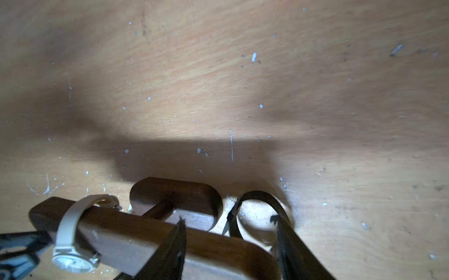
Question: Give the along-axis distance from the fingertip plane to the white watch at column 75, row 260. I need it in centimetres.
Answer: 1

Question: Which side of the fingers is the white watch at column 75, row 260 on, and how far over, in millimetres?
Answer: left: 125

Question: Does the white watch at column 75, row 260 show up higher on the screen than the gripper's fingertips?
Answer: no

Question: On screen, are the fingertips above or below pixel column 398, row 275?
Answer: above

